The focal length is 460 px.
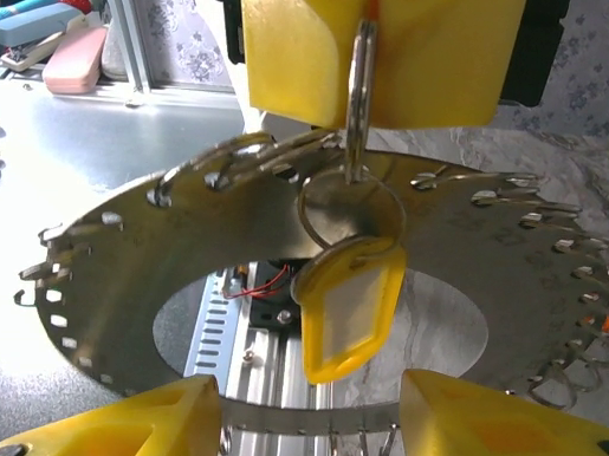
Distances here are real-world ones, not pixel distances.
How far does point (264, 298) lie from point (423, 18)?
0.405 m

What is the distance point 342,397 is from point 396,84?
0.375 meters

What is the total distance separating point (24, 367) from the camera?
407 mm

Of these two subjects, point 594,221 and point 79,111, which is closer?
point 594,221

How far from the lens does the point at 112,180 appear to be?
0.568 m

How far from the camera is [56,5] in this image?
0.759 meters

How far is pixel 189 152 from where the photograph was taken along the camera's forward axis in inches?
23.95

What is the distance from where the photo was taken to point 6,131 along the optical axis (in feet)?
2.039

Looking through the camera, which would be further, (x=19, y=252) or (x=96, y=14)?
(x=96, y=14)

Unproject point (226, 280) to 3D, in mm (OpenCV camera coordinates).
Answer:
(-79, 53, 471)

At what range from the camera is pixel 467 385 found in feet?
0.272

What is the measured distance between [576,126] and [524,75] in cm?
71.3

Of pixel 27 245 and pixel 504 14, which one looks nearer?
pixel 504 14

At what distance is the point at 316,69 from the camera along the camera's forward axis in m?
0.070

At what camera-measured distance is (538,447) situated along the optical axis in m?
0.069

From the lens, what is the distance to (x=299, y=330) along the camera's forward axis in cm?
44.1

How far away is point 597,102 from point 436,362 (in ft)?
1.728

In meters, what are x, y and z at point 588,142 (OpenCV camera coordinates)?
(0.411, -0.124, 0.661)

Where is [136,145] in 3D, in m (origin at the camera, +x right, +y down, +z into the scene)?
(-0.224, -0.110, 0.613)

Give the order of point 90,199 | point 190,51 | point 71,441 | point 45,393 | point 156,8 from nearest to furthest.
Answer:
point 71,441, point 45,393, point 90,199, point 156,8, point 190,51

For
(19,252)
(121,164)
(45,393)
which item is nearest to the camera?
(45,393)

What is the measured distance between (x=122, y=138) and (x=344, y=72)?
61.7 cm

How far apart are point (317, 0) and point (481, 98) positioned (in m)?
0.034
